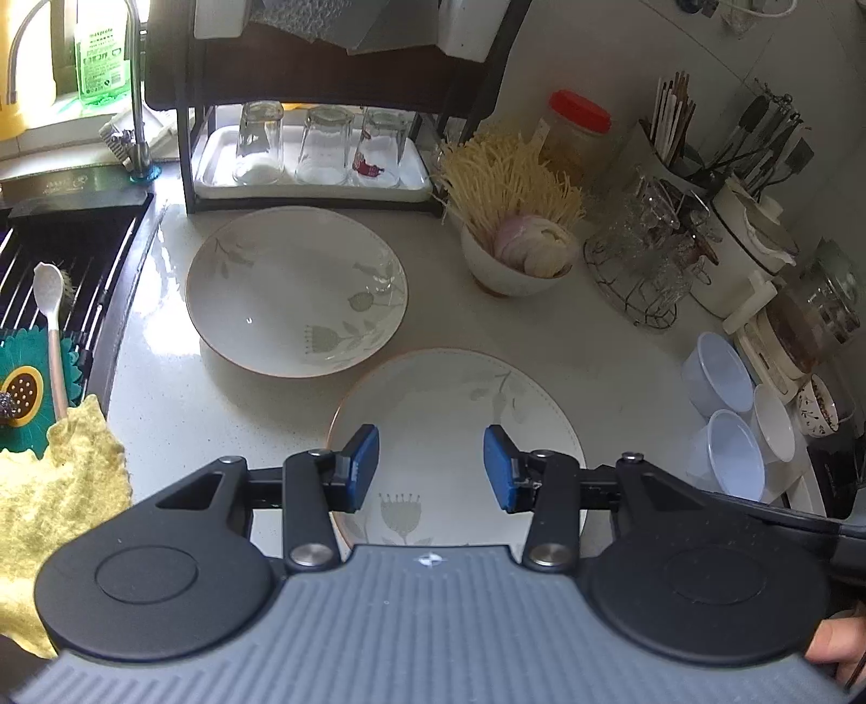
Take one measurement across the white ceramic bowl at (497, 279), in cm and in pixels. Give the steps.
Real size ≈ 8.6 cm
Edges: (463, 254), (550, 287)
Apparent size = √((550 − 463)² + (287 − 254)²) = 93 px
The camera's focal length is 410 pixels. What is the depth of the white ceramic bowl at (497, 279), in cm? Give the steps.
Depth = focal length × real size ÷ apparent size = 410 × 8.6 ÷ 93 = 37.9 cm
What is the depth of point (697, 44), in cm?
40.7
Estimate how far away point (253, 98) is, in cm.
35.1
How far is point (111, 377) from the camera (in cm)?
24.2
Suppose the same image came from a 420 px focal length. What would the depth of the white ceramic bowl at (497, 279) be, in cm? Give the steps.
Depth = focal length × real size ÷ apparent size = 420 × 8.6 ÷ 93 = 38.8 cm
